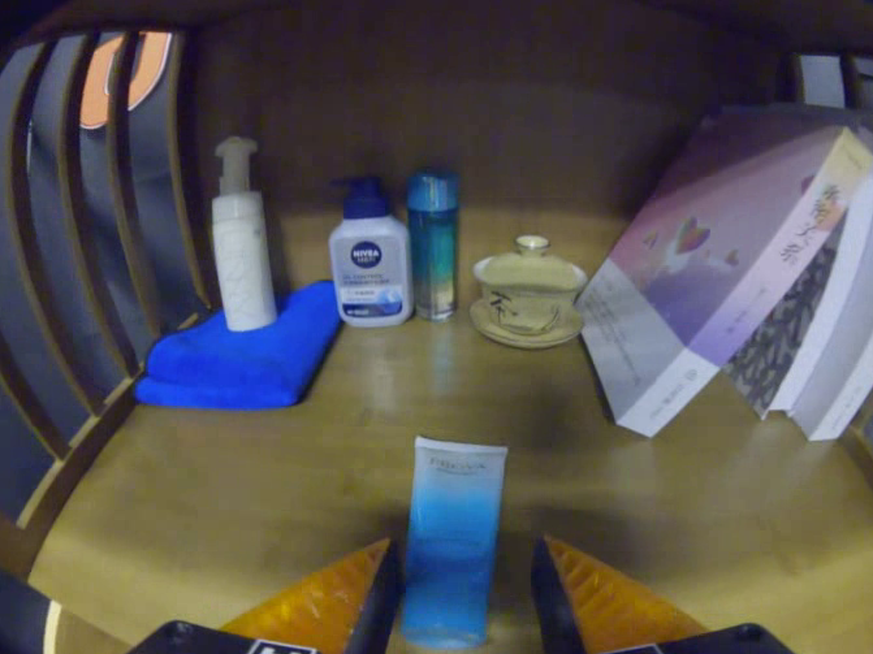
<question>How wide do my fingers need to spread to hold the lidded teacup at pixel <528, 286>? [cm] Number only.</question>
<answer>6.9</answer>
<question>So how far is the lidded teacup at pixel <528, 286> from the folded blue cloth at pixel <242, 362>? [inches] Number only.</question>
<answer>7.9</answer>
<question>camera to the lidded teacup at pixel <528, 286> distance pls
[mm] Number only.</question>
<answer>274</answer>
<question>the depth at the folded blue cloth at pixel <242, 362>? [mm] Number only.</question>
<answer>246</answer>
